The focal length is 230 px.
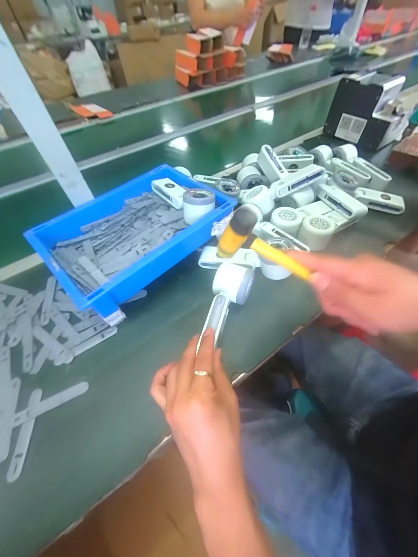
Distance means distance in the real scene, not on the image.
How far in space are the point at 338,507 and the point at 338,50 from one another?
7.193 feet

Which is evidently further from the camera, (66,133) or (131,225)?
(66,133)

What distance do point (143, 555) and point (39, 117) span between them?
86.1cm

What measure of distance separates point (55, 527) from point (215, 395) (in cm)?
20.2

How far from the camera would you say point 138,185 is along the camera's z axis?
0.465m

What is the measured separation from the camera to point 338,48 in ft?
4.718

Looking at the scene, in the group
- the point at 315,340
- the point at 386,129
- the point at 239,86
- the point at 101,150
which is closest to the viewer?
the point at 315,340

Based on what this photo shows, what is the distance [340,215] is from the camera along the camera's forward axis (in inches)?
17.47

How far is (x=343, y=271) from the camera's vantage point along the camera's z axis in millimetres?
222

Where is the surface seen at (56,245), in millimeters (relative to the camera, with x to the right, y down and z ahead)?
(-272, -58, 401)

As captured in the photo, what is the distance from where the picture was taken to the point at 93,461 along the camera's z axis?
0.259 metres

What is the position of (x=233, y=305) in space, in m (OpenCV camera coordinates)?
(0.040, 0.044, 0.368)

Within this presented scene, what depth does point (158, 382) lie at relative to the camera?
283 millimetres

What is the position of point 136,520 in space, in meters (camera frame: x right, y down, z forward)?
(-0.174, 0.579, 0.540)

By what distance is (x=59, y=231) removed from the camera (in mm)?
401

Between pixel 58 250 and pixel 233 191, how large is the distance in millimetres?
359

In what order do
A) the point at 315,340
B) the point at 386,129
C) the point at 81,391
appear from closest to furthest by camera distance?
1. the point at 81,391
2. the point at 315,340
3. the point at 386,129

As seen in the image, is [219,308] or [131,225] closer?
[219,308]

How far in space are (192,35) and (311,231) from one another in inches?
54.06

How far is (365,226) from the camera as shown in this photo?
473 mm

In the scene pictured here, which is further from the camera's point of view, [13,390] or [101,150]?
[101,150]

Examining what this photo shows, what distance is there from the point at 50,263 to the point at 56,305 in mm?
88

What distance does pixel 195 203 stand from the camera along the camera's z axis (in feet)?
1.250
